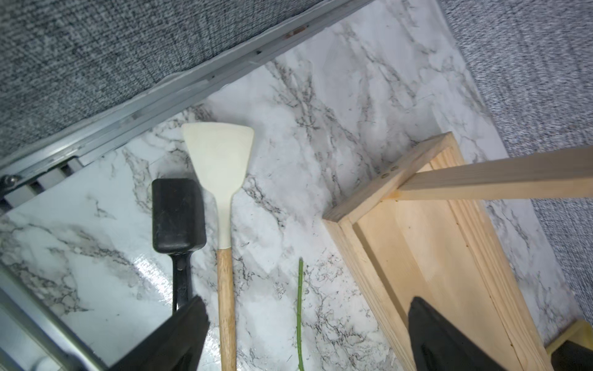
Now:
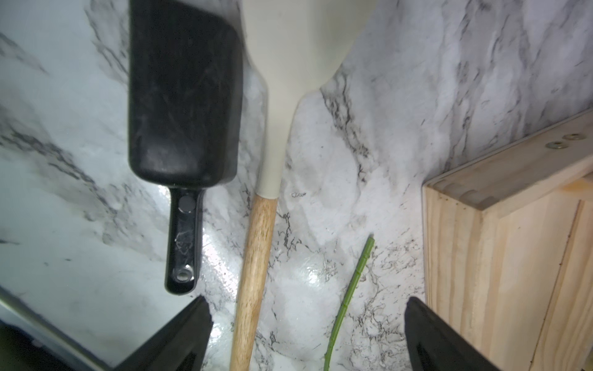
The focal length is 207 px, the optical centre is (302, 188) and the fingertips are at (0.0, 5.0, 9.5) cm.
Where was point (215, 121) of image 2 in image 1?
[189, 217]
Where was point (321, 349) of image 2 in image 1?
[293, 360]
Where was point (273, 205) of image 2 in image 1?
[227, 251]
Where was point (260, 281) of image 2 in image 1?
[230, 302]
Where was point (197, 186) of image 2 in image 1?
[184, 250]
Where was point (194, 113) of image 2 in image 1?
[179, 216]
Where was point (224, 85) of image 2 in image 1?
[191, 202]
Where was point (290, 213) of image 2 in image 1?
[242, 256]
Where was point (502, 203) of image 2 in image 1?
[349, 215]
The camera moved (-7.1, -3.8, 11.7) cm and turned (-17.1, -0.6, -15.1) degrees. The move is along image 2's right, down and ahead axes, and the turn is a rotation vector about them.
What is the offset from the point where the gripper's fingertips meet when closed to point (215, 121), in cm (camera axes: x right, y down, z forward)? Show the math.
Same point in image 1: (189, 217)
Lens distortion: small, but non-square pixels can throw off triangulation
Estimated depth: about 9.6 cm
Right of the camera: about -4.0 cm
Down from the camera: about -2.9 cm
Offset = (right, down, depth) - fingertips = (-4.0, -2.9, 9.6) - (0.0, 5.0, 9.5) = (-4.0, -7.9, 0.1) cm
Between the fingers? no
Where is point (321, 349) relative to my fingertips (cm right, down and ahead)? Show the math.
Same point in image 1: (293, 360)
Lens distortion: small
With the camera's turn undone = (293, 360) rotated by (17.1, 0.6, 15.1) degrees = (267, 268)
Parallax in y = 268 - 349 = -81 px
Pixels from centre = 268 - 188 = 80 px
Depth = (focal length * move down - pixels from centre * move ahead) / parallax = (207 * (-3.8) - 80 * 11.7) / (-81) = (-786.6 - 936) / (-81) = -1722.6 / (-81) = 21.3 cm
Right of the camera: about 1.8 cm
Down from the camera: about 15.5 cm
Offset = (right, down, depth) - fingertips = (1.8, 15.5, 21.3) - (0.0, 5.0, 9.5) = (1.8, 10.5, 11.8) cm
Between the fingers? no
